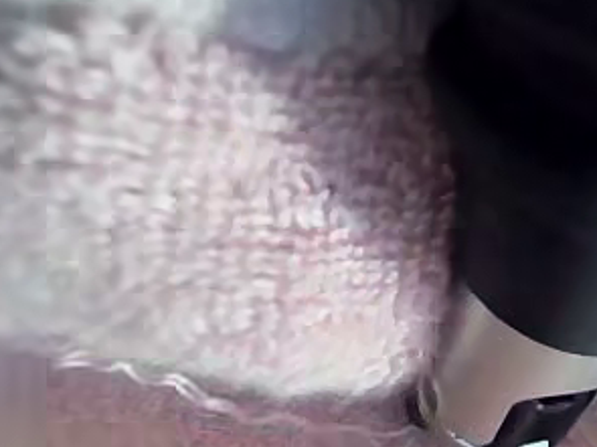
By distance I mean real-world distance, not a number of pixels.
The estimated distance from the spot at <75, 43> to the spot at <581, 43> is 8 centimeters.
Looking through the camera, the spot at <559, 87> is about 6 centimeters away.
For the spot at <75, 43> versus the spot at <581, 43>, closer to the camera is the spot at <581, 43>.
